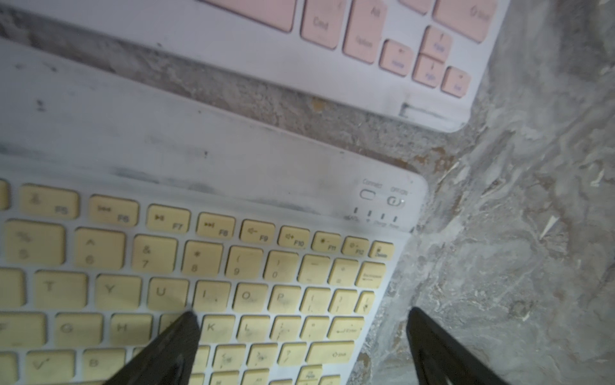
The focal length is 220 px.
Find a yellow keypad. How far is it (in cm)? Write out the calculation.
Pixel: (167, 283)
Edge pixels: (166, 311), (169, 278)
Apparent size = √((169 − 166)² + (311 − 278)²) = 33 px
True size ≈ 1.4 cm
Depth = focal length × true size / apparent size = 220 × 1.4 / 33 = 9.3 cm
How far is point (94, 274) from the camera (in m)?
0.079
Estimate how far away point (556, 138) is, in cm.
12.9
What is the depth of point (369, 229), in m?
0.106
